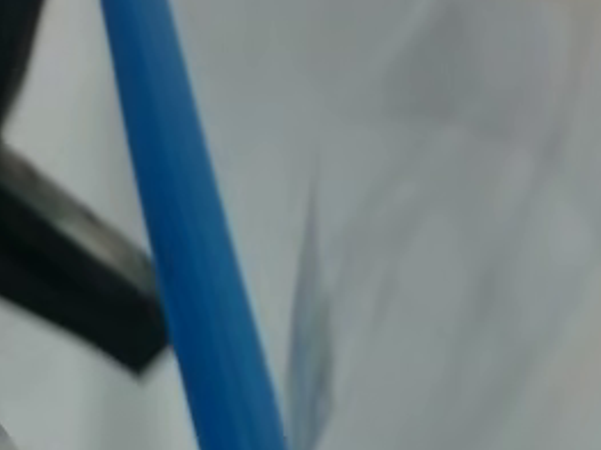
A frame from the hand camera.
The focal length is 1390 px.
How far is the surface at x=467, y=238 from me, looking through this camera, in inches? 15.4 in.
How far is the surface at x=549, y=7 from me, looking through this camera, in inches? 14.3 in.
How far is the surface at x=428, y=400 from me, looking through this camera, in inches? 15.8 in.
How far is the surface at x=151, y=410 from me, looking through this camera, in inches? 23.4 in.
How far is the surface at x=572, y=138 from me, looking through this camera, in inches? 14.0 in.
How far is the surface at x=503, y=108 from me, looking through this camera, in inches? 14.9 in.
